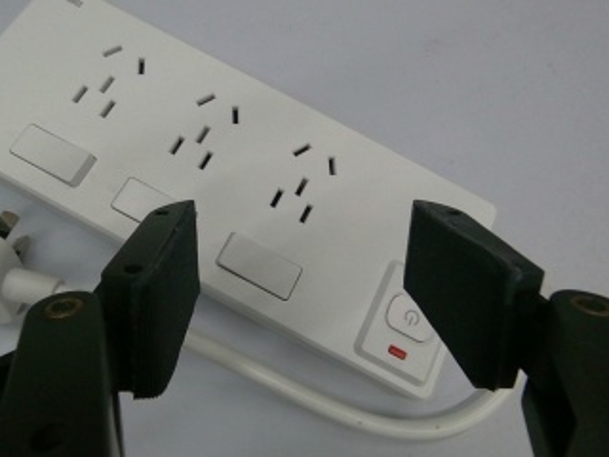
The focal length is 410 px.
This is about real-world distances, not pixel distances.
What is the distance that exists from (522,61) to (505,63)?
0.01m

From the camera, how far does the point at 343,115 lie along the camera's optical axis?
0.675ft

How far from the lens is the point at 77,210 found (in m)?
0.15

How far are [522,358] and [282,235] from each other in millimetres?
94

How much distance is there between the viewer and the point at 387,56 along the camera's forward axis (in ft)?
0.72

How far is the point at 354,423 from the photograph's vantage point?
0.16m

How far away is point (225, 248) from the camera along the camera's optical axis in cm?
15.1

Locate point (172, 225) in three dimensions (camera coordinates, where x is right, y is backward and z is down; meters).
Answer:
(-0.029, -0.089, -0.001)

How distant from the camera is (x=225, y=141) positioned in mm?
164

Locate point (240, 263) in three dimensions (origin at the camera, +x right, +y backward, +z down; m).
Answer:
(-0.024, -0.151, 0.013)

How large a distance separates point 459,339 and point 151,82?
5.81 inches

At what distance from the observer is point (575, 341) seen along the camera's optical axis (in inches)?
2.60

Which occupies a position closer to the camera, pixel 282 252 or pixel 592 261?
pixel 282 252

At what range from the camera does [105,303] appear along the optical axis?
71mm

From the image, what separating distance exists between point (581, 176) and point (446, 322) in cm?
17.4

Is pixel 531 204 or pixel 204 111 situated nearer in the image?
pixel 204 111

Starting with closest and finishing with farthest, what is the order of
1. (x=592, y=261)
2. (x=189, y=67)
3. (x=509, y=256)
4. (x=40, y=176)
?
(x=509, y=256)
(x=40, y=176)
(x=189, y=67)
(x=592, y=261)

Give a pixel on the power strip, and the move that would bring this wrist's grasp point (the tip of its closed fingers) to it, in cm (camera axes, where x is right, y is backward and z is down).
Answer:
[198,172], offset (-4.3, -4.6, -2.4)
